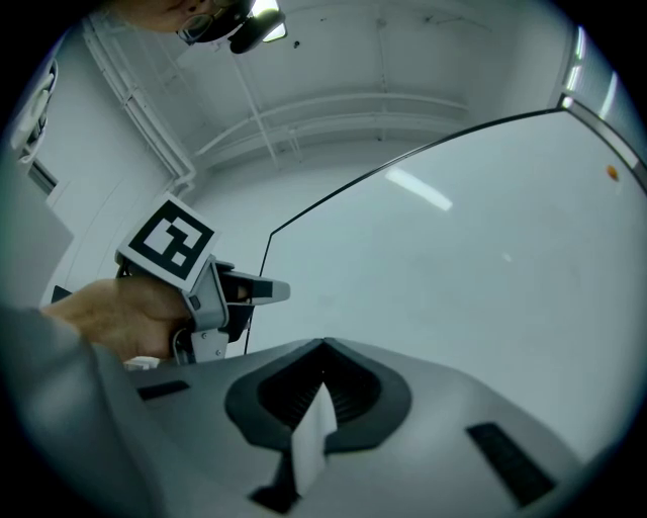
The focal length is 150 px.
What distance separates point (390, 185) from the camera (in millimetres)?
343

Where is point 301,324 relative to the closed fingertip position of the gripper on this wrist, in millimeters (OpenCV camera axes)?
(-50, 103, 244)

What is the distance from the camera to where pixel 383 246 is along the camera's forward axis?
292mm

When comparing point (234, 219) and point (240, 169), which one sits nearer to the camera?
point (234, 219)

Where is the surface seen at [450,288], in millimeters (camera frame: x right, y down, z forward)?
(181, 42, 183)

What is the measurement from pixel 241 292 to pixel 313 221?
0.403m

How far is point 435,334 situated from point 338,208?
39.3 cm

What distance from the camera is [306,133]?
159.0 centimetres

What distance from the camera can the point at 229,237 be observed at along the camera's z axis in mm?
1355

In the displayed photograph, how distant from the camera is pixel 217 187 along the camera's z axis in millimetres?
1916

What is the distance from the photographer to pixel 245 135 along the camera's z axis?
173.9 centimetres

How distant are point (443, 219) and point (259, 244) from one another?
1.273m

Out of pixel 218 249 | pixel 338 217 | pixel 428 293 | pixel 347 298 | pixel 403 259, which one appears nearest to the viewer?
pixel 428 293

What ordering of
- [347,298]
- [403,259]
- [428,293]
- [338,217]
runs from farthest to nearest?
[338,217], [347,298], [403,259], [428,293]

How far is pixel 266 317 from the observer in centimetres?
47.3

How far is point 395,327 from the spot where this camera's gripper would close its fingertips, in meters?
0.167

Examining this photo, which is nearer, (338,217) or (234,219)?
(338,217)

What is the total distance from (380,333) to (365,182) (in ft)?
1.291

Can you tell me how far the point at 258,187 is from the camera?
5.432ft

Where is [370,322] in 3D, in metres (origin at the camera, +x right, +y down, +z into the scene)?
(0.077, 0.107, 0.246)

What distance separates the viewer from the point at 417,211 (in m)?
0.269

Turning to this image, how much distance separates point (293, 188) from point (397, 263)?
1.533m

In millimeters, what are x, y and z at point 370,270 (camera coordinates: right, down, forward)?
(88, 21, 290)

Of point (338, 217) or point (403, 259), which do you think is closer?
point (403, 259)

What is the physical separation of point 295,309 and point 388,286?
24.8cm

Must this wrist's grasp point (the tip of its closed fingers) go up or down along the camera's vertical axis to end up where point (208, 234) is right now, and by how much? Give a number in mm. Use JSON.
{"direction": "up", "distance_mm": 76}

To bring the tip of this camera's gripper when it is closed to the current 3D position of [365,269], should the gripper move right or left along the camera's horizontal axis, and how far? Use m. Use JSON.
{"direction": "right", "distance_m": 0.087}
